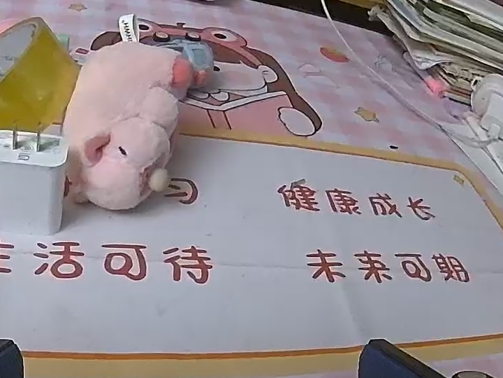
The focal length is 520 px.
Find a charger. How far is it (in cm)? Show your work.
Pixel: (26, 190)
Endpoints: (25, 131), (25, 234)
Span in the image = 234 - 131 = 103 px
Actual span: about 5.8 cm
Depth = focal length * actual span / span in the image = 520 * 5.8 / 103 = 29.3 cm
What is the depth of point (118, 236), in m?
0.30
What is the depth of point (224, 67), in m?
0.50
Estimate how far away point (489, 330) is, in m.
0.31
